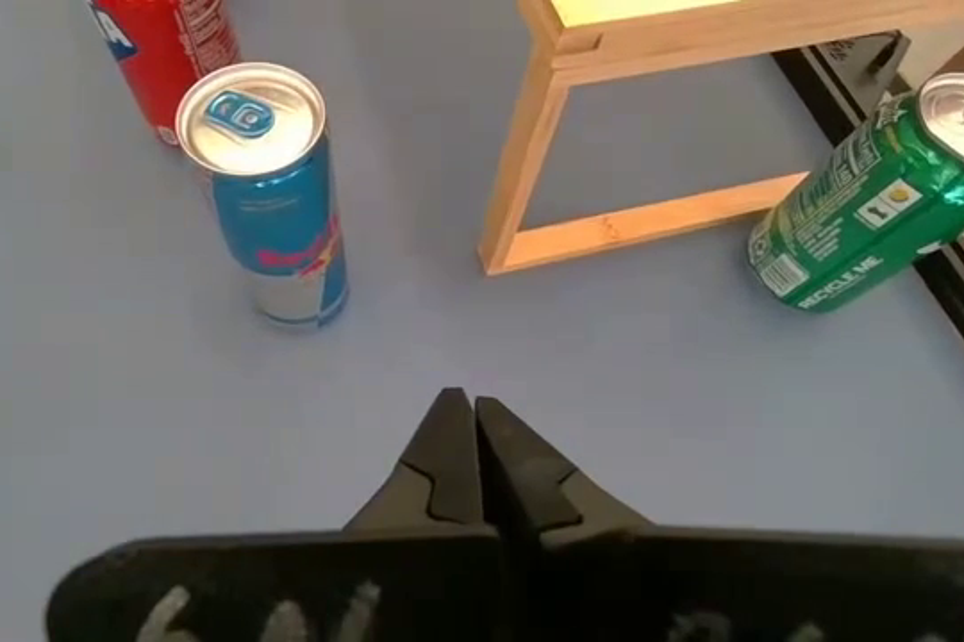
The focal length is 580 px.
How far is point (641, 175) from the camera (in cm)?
37.0
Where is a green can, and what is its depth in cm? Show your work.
Position in the image: (886, 204)
Edges: (840, 144), (935, 248)
Apparent span = sqrt((935 - 840)^2 + (248 - 144)^2) = 141 px
True span ≈ 6.3 cm
Distance from the camera = focal length * true span / apparent span = 580 * 6.3 / 141 = 25.9 cm
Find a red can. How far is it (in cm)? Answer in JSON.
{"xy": [172, 41], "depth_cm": 28.4}
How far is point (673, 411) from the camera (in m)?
0.305
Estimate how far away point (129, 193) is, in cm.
34.2
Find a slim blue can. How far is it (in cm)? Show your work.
Position in the image: (252, 109)
Edges: (214, 204), (333, 187)
Apparent span = sqrt((333 - 214)^2 + (204 - 187)^2) = 120 px
True span ≈ 4.4 cm
Distance from the camera = focal length * true span / apparent span = 580 * 4.4 / 120 = 21.3 cm
